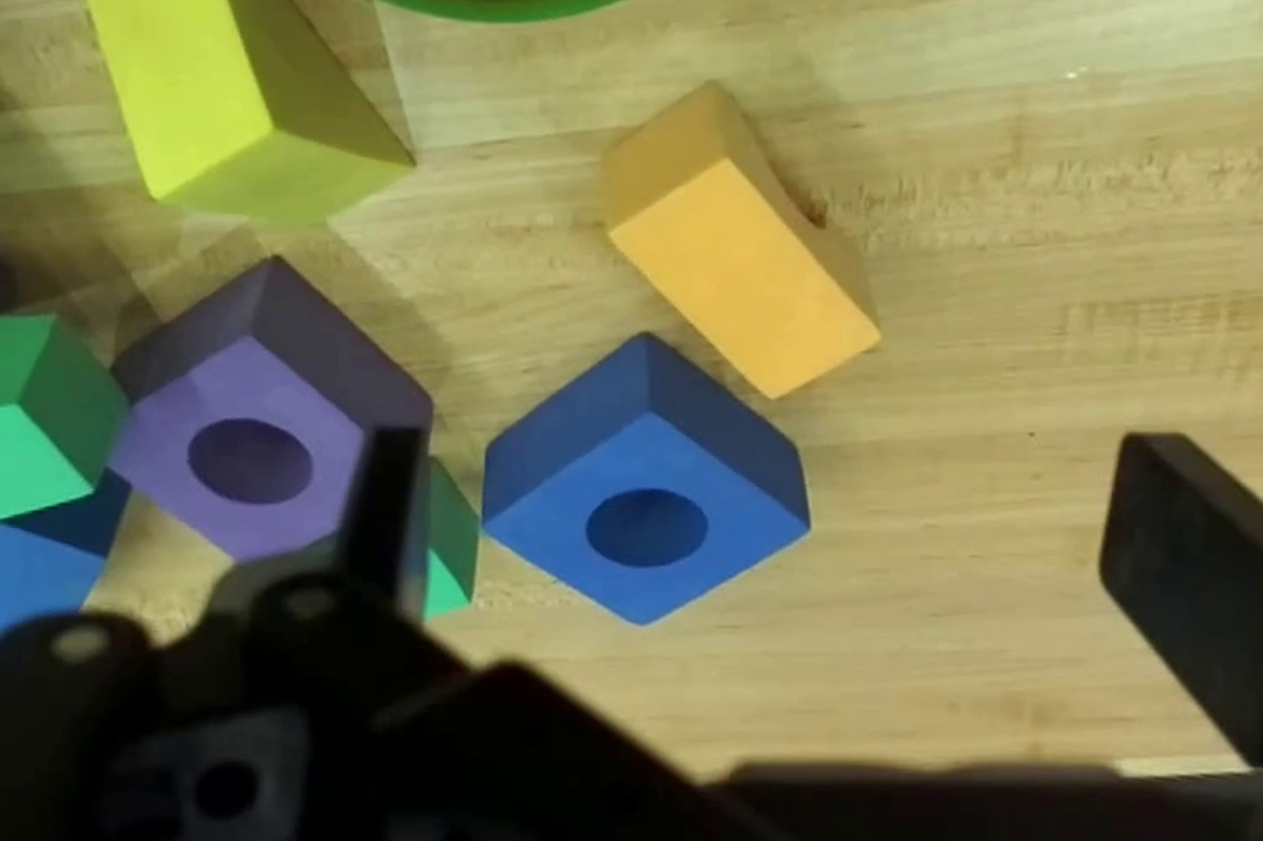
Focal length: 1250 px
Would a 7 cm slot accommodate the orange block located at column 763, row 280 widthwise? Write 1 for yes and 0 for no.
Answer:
1
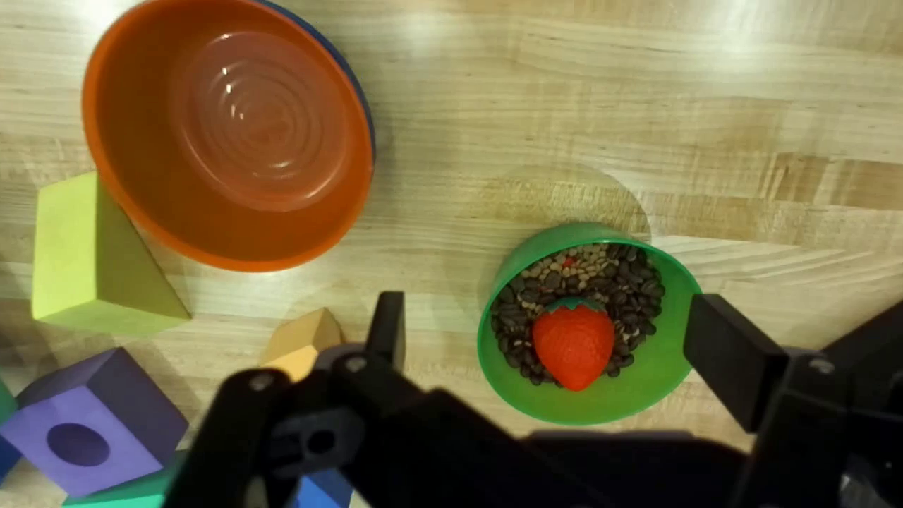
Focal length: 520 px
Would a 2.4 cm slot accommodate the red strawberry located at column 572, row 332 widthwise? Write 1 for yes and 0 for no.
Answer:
0
